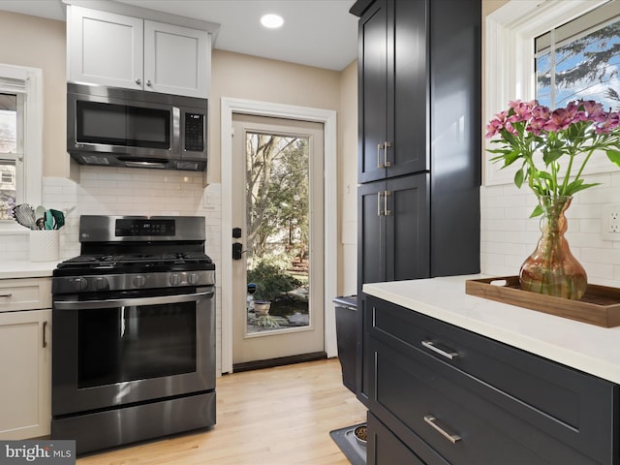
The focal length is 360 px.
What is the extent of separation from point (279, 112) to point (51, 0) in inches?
63.4

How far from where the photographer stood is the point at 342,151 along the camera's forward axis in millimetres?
3213

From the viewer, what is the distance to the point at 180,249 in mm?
2611

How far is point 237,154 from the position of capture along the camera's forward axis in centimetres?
298

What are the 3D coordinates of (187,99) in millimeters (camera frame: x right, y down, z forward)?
(-807, -878, 2363)

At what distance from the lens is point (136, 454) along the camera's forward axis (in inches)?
74.3

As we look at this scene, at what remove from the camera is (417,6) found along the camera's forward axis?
5.33 feet

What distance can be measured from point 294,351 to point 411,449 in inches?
85.9

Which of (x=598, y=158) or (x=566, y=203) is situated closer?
(x=566, y=203)

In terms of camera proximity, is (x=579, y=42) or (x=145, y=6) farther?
(x=145, y=6)

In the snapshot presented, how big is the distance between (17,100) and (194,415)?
2.36 metres

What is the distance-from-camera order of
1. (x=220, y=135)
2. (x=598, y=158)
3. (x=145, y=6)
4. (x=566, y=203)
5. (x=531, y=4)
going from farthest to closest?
(x=220, y=135)
(x=145, y=6)
(x=531, y=4)
(x=598, y=158)
(x=566, y=203)

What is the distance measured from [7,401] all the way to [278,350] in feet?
5.98

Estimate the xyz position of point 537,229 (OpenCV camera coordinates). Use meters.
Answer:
(0.90, -0.01, 1.42)

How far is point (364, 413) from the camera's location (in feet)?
7.47

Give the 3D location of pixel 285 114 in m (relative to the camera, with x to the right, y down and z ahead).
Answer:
(-0.21, -0.99, 3.03)

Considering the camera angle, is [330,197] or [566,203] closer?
[566,203]

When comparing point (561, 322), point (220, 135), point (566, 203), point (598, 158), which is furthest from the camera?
point (220, 135)

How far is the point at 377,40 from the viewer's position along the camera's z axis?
1.92 meters

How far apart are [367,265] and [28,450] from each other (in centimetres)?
195

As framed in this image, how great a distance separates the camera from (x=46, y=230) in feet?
7.34

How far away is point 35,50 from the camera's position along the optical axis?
239cm

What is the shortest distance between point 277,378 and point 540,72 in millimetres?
2540
